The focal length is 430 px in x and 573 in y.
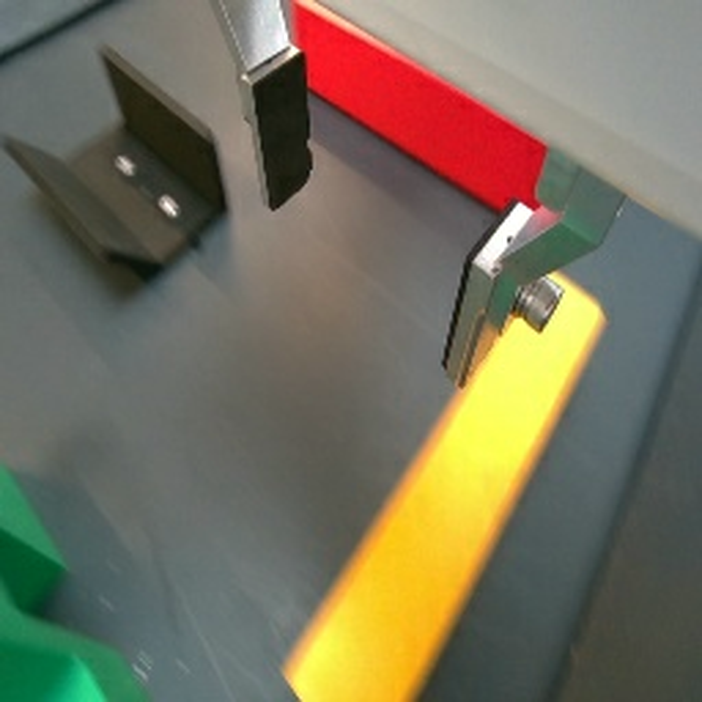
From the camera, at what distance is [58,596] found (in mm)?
195

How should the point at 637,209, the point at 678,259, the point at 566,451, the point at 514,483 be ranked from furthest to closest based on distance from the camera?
the point at 637,209 > the point at 678,259 > the point at 566,451 > the point at 514,483

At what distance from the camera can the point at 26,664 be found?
0.127 meters

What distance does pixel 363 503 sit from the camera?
21.5 cm

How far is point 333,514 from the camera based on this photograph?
21.2 centimetres

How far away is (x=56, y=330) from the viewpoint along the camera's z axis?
257mm

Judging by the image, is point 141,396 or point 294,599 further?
point 141,396

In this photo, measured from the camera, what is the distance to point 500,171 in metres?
0.285

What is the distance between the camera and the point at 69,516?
8.27 inches

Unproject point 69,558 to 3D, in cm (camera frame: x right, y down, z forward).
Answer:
(-13.0, 7.4, 20.2)

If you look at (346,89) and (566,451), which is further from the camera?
(346,89)

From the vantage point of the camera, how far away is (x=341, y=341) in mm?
256

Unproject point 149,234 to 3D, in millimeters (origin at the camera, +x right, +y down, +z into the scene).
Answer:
(-129, -58, 284)

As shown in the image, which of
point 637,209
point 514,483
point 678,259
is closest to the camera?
point 514,483

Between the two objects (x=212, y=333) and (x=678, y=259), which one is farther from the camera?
(x=678, y=259)

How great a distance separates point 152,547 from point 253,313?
0.112m

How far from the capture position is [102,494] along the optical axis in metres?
0.215

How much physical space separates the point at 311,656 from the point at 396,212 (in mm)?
222

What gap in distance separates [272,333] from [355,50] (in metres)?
0.175

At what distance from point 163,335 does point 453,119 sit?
0.217 meters

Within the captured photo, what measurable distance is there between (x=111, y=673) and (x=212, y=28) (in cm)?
41.1

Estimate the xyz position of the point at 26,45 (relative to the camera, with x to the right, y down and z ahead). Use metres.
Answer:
(-0.293, -0.212, 0.393)

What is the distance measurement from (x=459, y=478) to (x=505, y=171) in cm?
17.3
